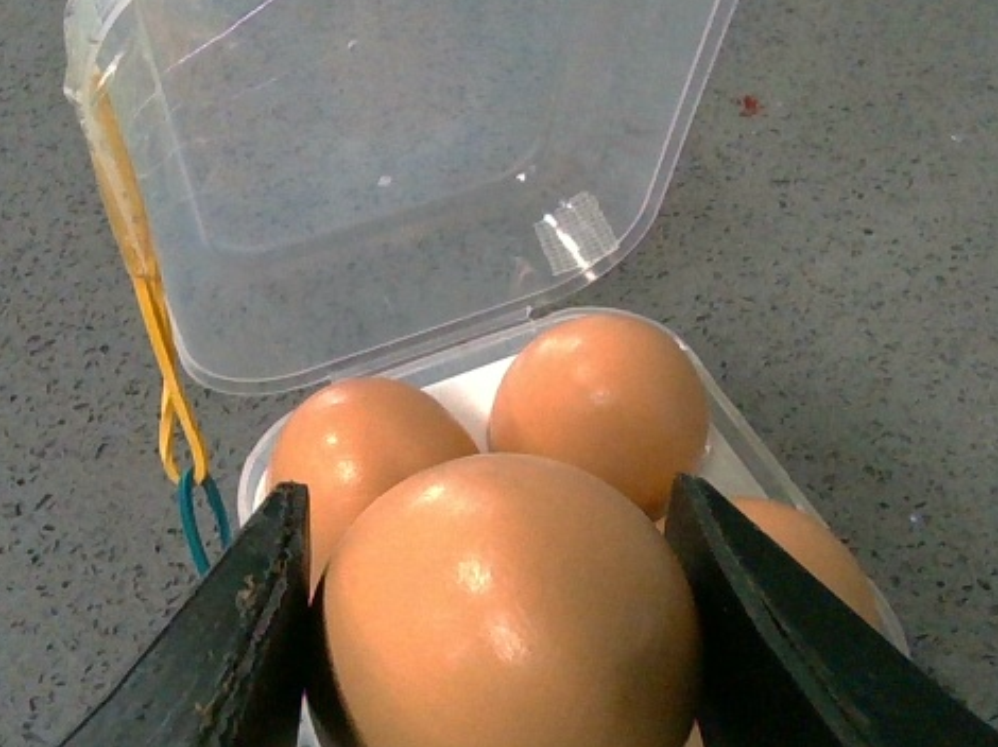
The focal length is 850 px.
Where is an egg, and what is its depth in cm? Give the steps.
Pixel: (510, 675)
Endpoints: (323, 636), (699, 636)
Size in pixels = 699 - 323 = 376 px
Physical size ~ 3.7 cm
Distance = focal length * physical size / size in pixels = 850 * 3.7 / 376 = 8.4 cm
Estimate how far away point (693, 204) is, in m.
0.272
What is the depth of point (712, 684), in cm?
8.0
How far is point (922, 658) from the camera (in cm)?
17.9
